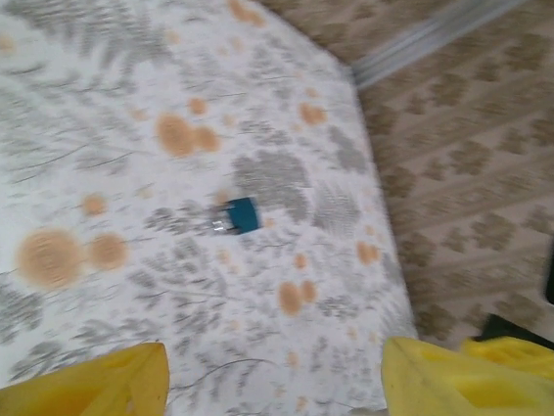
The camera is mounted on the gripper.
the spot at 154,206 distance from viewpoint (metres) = 0.337
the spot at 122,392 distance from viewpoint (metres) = 0.067
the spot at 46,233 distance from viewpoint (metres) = 0.260
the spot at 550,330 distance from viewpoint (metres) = 0.608
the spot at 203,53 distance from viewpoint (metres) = 0.455
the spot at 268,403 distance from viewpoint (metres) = 0.368
